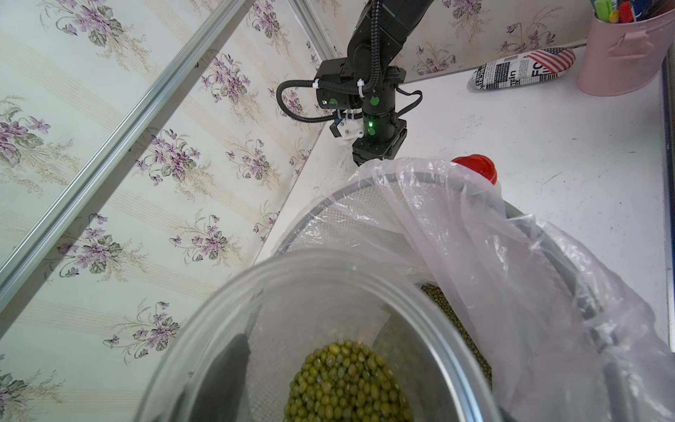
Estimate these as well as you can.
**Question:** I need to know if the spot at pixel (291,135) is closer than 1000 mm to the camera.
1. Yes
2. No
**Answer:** 1.

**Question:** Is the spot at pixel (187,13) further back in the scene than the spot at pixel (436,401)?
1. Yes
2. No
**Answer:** 1.

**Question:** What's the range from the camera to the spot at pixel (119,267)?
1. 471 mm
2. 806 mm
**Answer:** 1.

